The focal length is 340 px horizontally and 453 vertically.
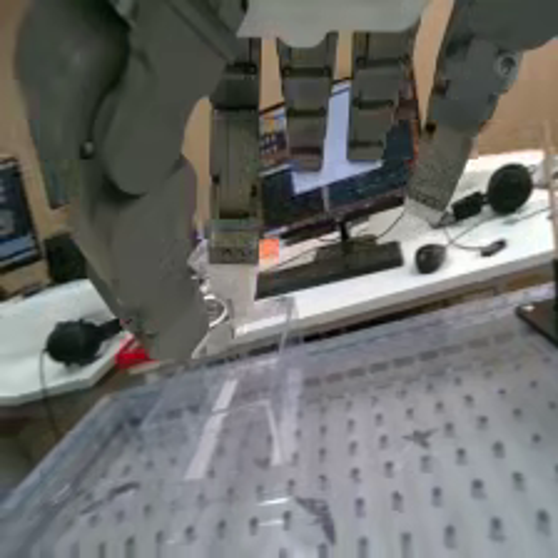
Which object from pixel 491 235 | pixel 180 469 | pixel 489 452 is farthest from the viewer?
pixel 491 235

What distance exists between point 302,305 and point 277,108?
0.535 meters

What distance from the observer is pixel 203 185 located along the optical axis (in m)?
2.671

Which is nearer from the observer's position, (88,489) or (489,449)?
(489,449)

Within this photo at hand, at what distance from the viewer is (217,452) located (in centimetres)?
31.3

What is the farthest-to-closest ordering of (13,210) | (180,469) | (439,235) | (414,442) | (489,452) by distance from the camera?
(13,210) → (439,235) → (180,469) → (414,442) → (489,452)

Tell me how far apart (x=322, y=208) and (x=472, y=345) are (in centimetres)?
75.6

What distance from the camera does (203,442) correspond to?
0.333 metres

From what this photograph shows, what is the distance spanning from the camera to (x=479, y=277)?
0.675 metres

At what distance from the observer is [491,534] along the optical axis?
18.5 centimetres

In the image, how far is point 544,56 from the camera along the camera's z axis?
86.03 inches

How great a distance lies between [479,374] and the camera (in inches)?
11.83

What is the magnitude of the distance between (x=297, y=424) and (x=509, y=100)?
2623mm

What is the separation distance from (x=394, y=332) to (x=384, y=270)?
44.2 cm

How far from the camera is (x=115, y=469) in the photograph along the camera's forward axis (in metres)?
0.336

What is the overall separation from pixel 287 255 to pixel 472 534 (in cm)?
108.3

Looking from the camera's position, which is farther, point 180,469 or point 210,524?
point 180,469

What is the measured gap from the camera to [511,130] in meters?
2.260

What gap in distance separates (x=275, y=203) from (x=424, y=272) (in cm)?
52.3

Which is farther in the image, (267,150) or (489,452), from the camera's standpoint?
(267,150)

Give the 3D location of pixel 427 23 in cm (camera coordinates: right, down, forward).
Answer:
(94.9, -125.7, 221.8)

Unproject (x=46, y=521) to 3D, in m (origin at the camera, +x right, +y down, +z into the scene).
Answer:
(-0.210, 0.163, 0.301)

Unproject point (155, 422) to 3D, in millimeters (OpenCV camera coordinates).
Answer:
(-146, 125, 391)
